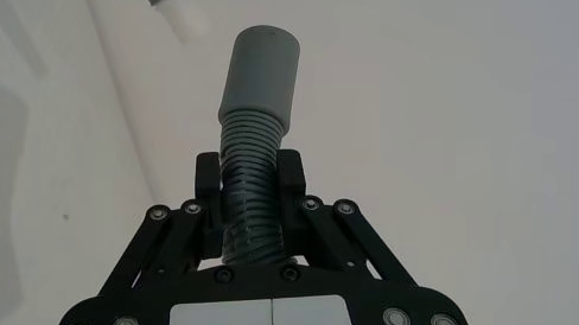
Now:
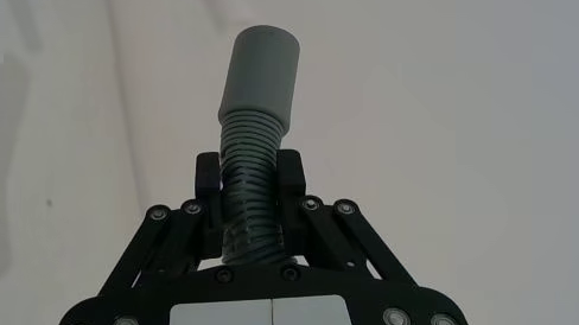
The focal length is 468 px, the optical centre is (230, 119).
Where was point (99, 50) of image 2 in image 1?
[95, 68]
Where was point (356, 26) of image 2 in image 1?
[339, 4]
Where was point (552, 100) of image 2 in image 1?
[540, 46]
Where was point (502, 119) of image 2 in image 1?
[494, 72]
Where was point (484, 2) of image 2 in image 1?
out of view
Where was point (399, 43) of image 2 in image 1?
[383, 14]
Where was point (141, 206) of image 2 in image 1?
hidden
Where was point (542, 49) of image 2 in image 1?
out of view
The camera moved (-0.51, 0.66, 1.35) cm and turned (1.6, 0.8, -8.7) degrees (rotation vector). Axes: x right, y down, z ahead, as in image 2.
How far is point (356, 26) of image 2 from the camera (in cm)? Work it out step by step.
Match in image 1: (339, 4)
Lens distortion: small
With the camera's turn undone = (339, 4) rotated by (-1.6, -0.8, 8.7) degrees = (347, 35)
Shift in x = 347 - 356 = -9 px, too small to triangulate
Estimated depth: about 44.9 cm
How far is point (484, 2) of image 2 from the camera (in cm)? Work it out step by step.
Match in image 1: out of view, so can't triangulate
Estimated depth: about 44.1 cm
